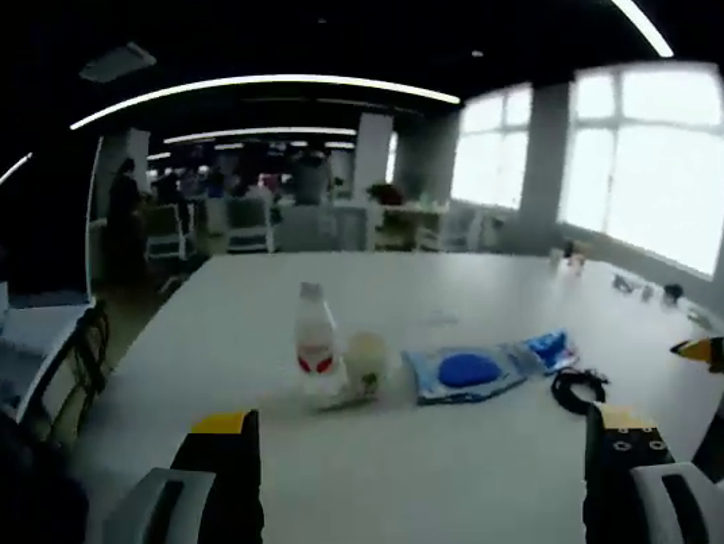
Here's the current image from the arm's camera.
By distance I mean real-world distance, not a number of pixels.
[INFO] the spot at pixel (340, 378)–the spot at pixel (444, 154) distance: 490 cm
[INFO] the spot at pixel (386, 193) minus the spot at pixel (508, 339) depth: 305 cm
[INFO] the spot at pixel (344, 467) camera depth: 26 cm
